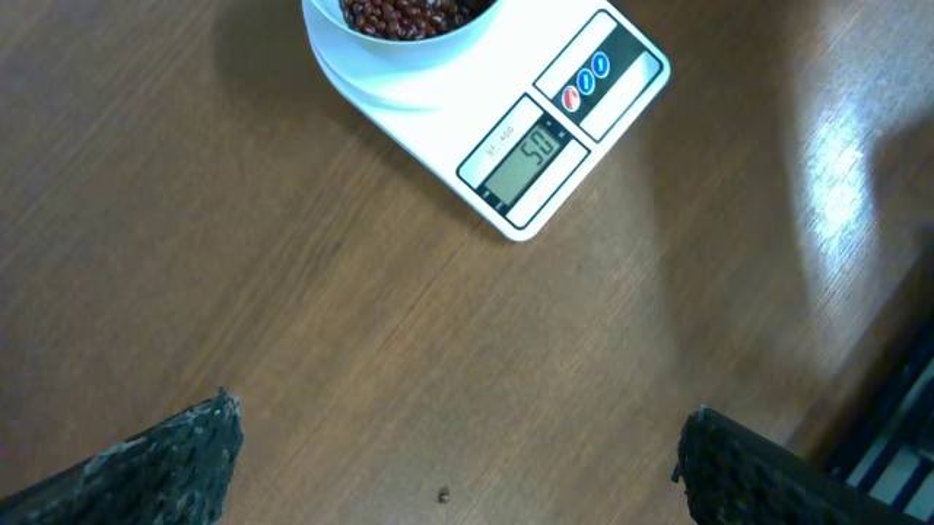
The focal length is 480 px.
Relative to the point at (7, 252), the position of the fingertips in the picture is lower.
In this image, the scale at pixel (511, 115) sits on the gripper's right.
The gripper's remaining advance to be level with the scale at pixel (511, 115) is 23.0 cm.
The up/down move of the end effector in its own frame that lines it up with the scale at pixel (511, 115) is 2.5 cm up.
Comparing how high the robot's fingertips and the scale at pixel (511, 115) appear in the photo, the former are lower.
